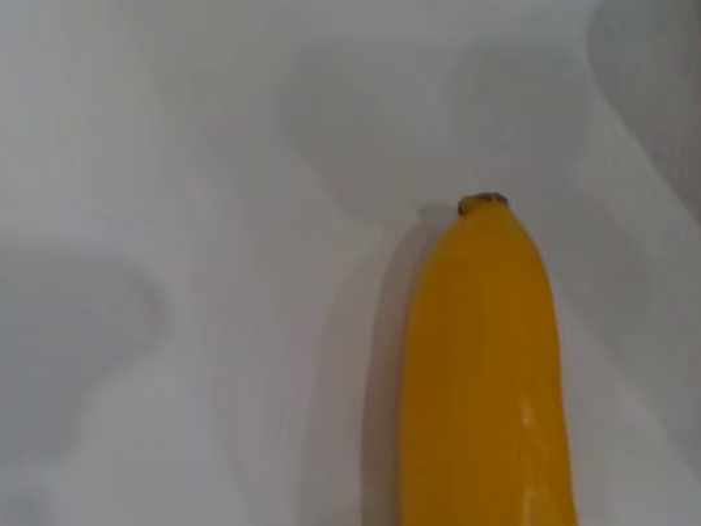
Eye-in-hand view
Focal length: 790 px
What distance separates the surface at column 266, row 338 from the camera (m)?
Roughly 0.210 m from the viewpoint.
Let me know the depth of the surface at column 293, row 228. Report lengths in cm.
I'd estimate 22.4 cm.
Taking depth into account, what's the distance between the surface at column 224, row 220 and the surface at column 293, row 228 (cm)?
About 2.0 cm apart.
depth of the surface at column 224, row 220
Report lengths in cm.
Its depth is about 21.9 cm.
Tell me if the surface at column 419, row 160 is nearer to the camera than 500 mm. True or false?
true
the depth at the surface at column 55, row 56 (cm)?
About 22.2 cm.
